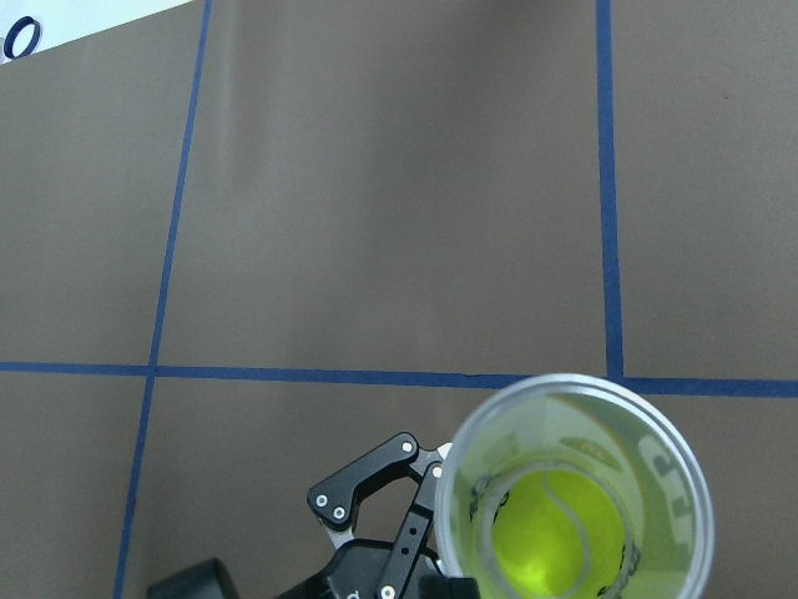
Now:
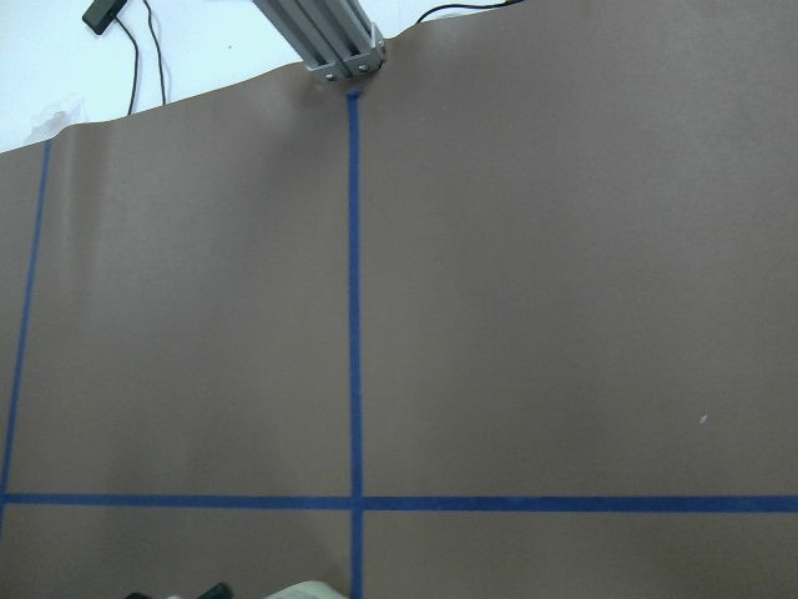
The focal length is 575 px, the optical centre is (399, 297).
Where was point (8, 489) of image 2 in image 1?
[158, 362]
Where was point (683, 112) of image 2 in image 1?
out of view
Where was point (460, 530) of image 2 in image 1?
[771, 420]
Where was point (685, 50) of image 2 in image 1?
out of view
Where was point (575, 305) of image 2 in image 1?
out of view
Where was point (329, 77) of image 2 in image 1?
out of view
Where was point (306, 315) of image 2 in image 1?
[541, 164]
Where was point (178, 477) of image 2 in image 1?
[370, 351]
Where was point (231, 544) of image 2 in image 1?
[439, 428]
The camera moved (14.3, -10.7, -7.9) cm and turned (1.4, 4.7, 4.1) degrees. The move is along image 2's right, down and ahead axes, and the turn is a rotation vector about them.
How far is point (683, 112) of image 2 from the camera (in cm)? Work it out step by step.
Same point in image 1: out of view, so can't triangulate
Depth by eye: about 42.1 cm
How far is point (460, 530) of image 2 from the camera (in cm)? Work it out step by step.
Same point in image 1: (771, 420)
Lens distortion: small
Without the rotation = (771, 420) rotated by (-1.4, -4.7, -4.1) degrees = (717, 404)
Shift in x = 717 - 460 = 257 px
Pixels from centre = 717 - 399 = 318 px
Depth = (focal length * move right - pixels from centre * move ahead) / shift = (575 * 14.3 - 318 * (-7.9)) / 257 = (8222.5 - (-2512.2)) / 257 = 10734.7 / 257 = 41.8 cm
